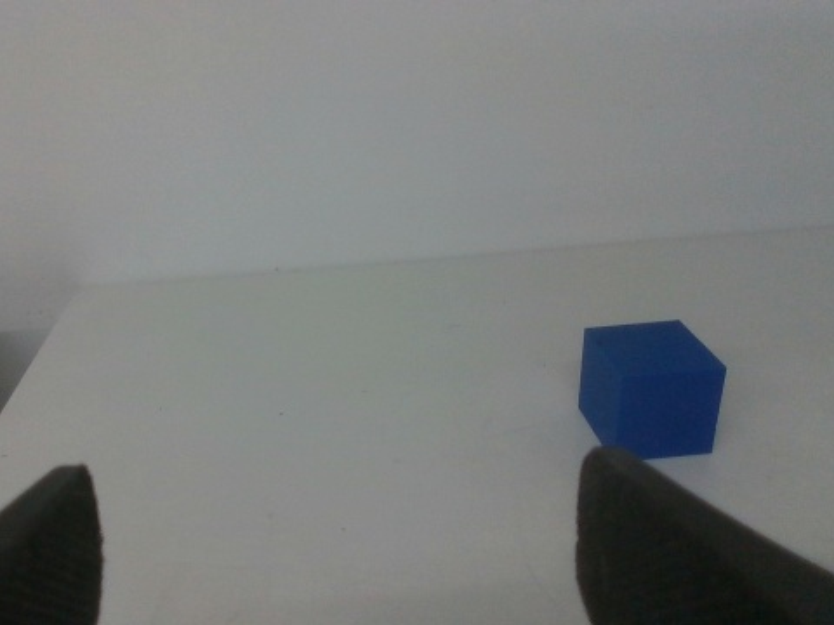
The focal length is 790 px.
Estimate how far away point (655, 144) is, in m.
0.62
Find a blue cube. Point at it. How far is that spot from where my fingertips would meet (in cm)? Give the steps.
Where the fingertips would meet: pixel (345, 517), depth: about 11.9 cm
Blue cube: pixel (650, 389), depth: about 37.5 cm
Ahead = object depth - fingertip depth = 37.5 - 11.9 = 25.6 cm
Right of the fingertips: about 15.3 cm
Down from the fingertips: about 0.6 cm
Total distance = sqrt(ahead^2 + right^2 + down^2) = sqrt(25.6^2 + 15.3^2 + 0.6^2) = 29.8 cm
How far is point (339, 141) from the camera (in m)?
0.61
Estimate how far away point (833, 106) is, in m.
0.60
